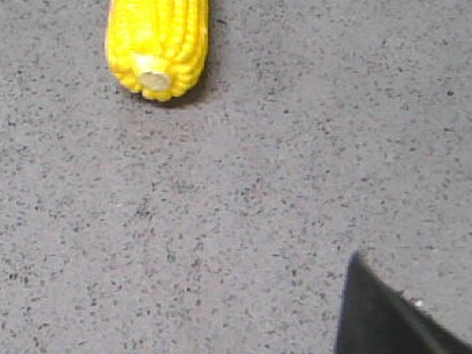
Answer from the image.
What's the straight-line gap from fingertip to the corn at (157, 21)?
~229 mm.
